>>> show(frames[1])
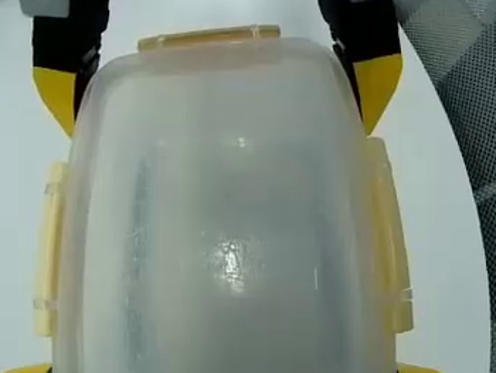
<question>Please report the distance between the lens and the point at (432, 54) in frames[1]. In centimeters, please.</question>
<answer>roughly 23.9 centimetres</answer>
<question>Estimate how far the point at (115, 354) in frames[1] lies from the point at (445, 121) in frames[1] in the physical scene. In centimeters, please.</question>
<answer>roughly 24.6 centimetres</answer>
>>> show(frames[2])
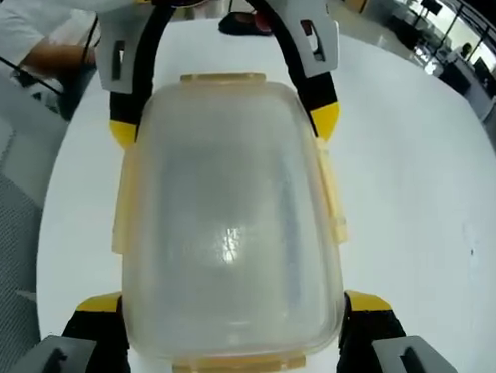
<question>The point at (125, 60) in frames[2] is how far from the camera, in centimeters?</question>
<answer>roughly 9.1 centimetres</answer>
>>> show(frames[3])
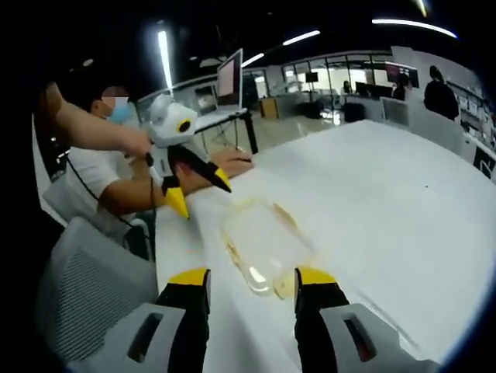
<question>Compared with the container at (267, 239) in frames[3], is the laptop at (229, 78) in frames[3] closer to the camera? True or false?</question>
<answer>false</answer>
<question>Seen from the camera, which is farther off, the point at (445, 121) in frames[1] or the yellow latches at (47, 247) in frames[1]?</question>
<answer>the point at (445, 121) in frames[1]</answer>
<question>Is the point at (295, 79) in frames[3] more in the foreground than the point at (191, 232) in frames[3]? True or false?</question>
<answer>false</answer>
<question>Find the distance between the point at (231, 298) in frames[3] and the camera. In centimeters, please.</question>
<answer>roughly 17.9 centimetres</answer>
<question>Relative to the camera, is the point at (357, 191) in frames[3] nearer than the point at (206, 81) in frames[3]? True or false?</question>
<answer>true</answer>
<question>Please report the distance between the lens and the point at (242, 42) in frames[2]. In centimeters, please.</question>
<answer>roughly 29.1 centimetres</answer>
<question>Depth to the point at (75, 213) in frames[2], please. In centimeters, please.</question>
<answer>roughly 15.6 centimetres</answer>
